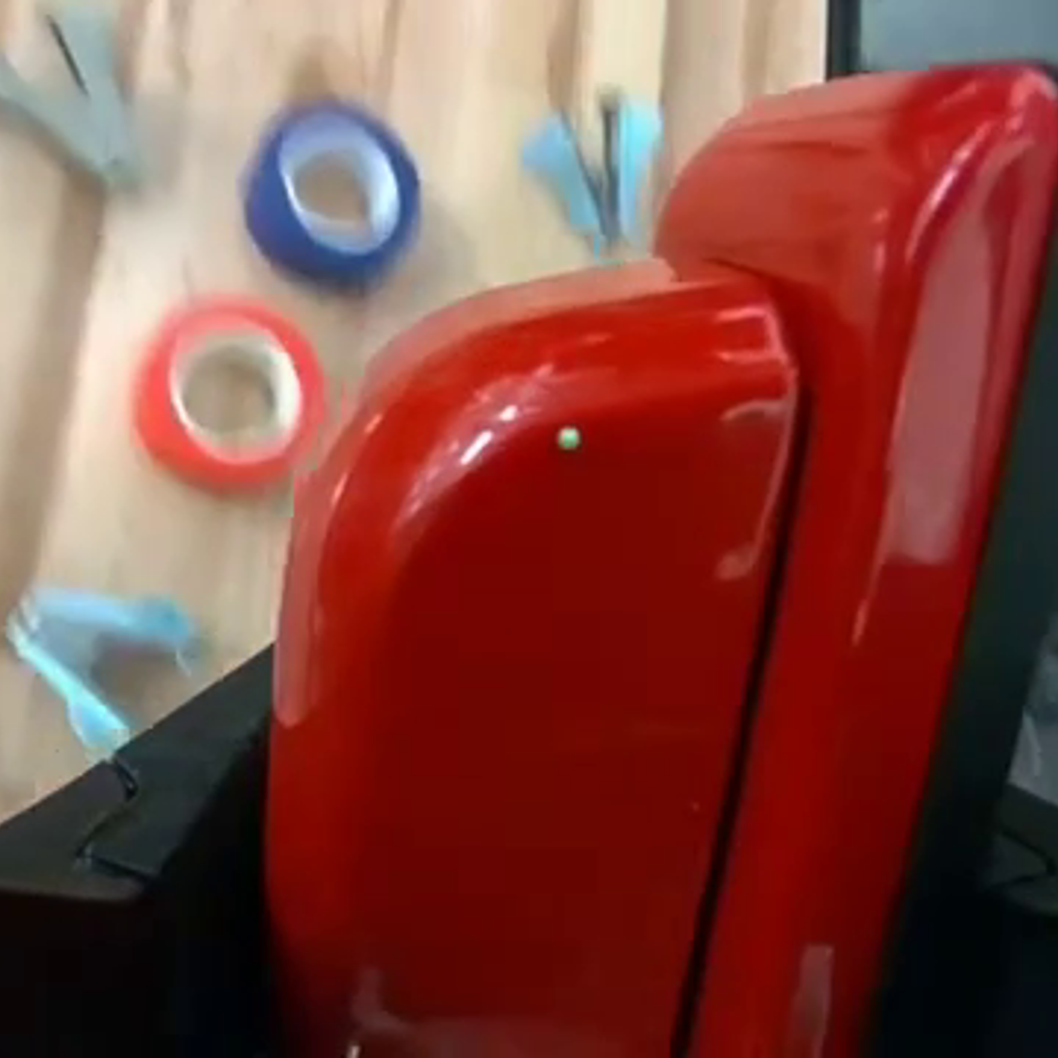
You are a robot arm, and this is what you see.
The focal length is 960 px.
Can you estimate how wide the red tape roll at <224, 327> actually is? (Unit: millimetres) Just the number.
62

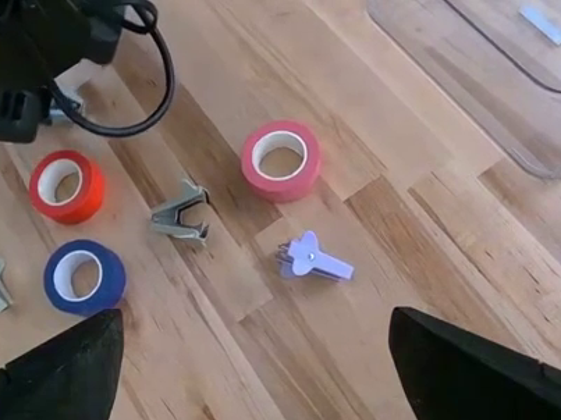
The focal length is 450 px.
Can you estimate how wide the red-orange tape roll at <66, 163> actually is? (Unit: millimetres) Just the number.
66

